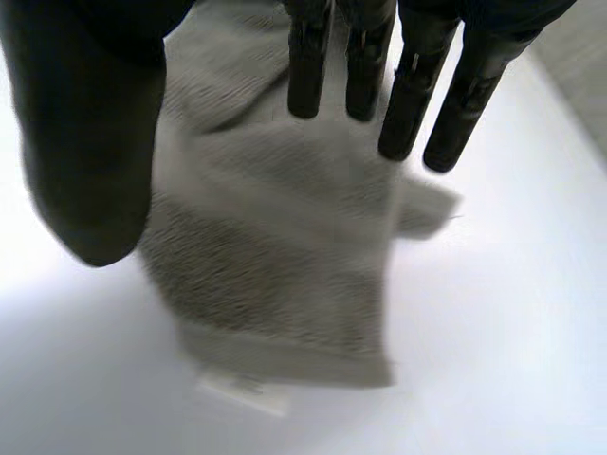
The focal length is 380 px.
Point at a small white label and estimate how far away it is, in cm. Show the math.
Location: (248, 389)
Opposite edges: (202, 373), (288, 404)
Apparent span = √((288 − 202)² + (404 − 373)²) = 91 px
Real span ≈ 4.8 cm
Depth = focal length × real span ÷ apparent span = 380 × 4.8 ÷ 91 = 20.0 cm
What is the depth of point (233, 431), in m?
0.184
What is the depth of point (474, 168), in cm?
38.0
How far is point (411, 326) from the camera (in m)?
0.248
